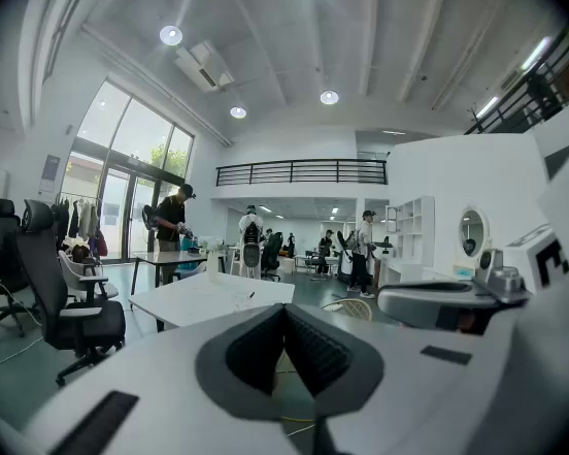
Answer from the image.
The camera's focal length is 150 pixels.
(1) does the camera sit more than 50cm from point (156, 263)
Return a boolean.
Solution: True
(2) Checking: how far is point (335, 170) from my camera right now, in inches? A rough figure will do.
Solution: Roughly 182in.
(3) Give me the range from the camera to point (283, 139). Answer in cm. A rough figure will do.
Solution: It's about 517cm away.
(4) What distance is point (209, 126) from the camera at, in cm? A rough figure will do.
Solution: The camera is 455cm from point (209, 126).
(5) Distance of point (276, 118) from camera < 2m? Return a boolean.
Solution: False
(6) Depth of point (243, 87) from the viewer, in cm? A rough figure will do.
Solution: The camera is 402cm from point (243, 87).
